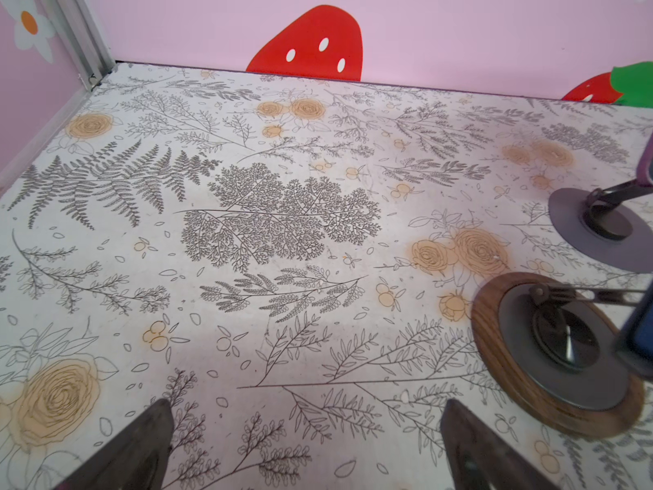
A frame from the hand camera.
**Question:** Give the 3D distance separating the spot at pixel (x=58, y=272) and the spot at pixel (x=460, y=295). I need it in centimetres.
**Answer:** ~27.0 centimetres

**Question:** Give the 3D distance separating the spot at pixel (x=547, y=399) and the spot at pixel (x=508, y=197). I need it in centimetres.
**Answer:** ~16.3 centimetres

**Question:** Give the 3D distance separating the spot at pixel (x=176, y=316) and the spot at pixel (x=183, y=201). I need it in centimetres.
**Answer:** ~9.3 centimetres

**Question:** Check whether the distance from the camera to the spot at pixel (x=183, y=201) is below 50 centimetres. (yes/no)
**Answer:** Yes

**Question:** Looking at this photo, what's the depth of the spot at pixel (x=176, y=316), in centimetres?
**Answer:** ~16.2 centimetres

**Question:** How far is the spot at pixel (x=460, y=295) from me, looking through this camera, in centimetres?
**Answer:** ~19.4 centimetres

